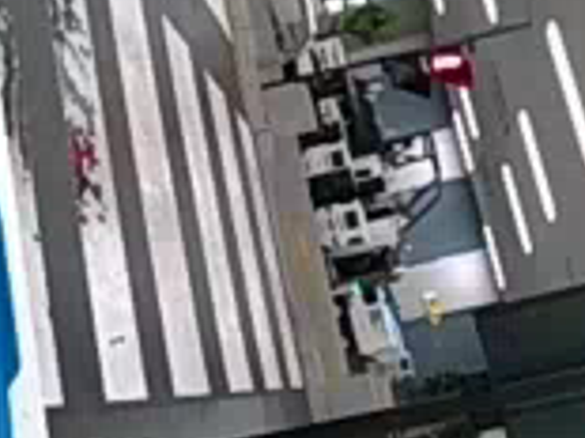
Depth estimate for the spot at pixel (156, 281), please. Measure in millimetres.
3536

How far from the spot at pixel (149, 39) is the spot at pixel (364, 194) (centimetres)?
464.8

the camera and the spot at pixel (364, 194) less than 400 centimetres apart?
no

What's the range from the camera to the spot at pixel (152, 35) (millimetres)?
4418

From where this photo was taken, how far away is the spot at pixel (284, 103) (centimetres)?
733.8

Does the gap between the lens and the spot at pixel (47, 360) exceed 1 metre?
yes

